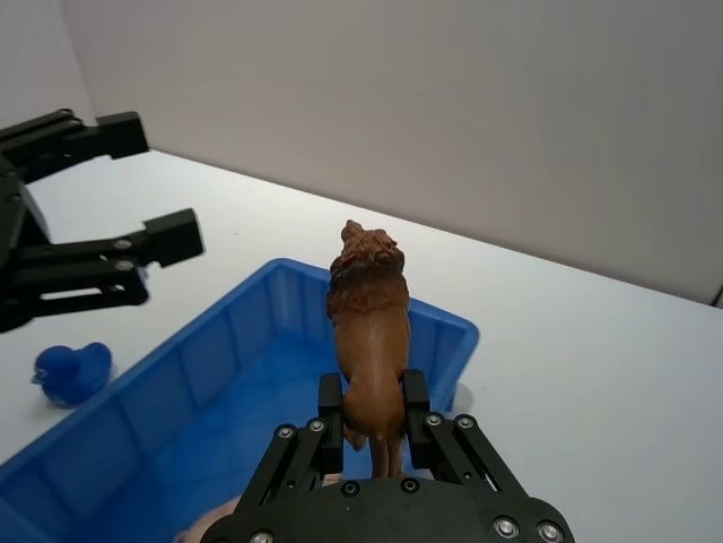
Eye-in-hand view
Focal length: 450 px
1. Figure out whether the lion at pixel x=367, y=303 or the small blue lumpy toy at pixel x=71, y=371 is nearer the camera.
lion
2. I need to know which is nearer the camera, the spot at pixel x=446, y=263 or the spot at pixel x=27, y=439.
spot at pixel x=27, y=439
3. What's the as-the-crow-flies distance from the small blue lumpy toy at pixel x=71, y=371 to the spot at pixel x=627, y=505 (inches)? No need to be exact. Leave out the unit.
15
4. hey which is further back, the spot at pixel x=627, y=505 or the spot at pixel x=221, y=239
spot at pixel x=221, y=239
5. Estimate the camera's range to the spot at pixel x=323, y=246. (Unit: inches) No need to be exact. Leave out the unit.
21
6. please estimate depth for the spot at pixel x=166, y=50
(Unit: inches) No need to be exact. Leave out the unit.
25
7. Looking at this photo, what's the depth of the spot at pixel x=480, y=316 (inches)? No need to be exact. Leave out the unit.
17
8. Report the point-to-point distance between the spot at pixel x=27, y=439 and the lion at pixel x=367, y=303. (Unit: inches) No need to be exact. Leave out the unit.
12
